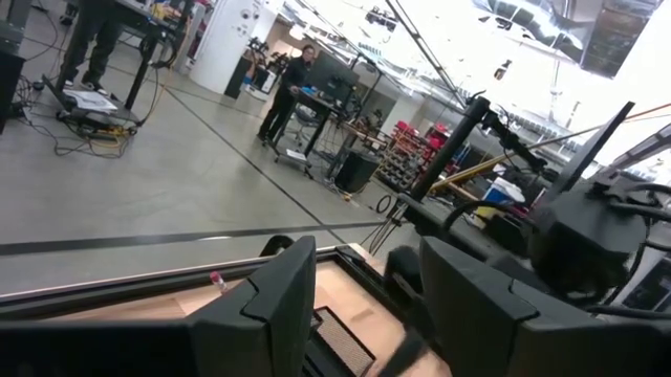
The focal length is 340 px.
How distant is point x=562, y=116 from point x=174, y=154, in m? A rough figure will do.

4.43 meters

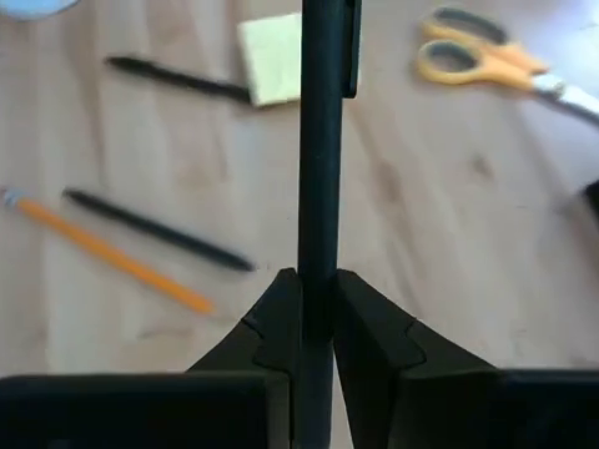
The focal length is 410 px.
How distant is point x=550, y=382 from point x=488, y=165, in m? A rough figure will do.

0.28 meters

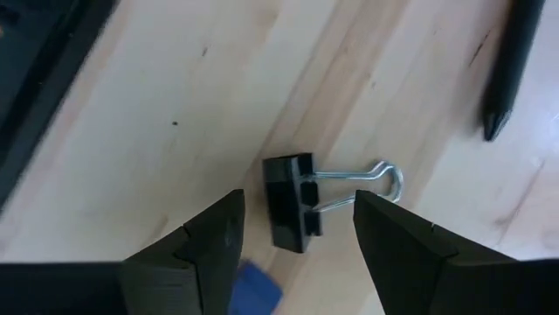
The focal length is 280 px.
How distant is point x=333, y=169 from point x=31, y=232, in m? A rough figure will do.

0.11 meters

